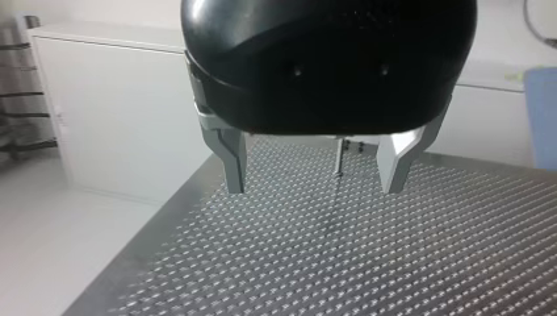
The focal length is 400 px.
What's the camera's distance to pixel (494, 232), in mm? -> 611
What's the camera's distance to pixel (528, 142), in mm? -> 1192
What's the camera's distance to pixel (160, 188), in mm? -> 1741
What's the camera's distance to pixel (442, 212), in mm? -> 652
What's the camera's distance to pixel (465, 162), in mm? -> 813
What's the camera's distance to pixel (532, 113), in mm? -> 1080
